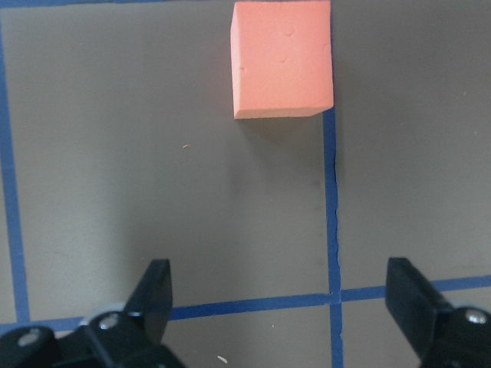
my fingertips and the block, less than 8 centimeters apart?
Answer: No
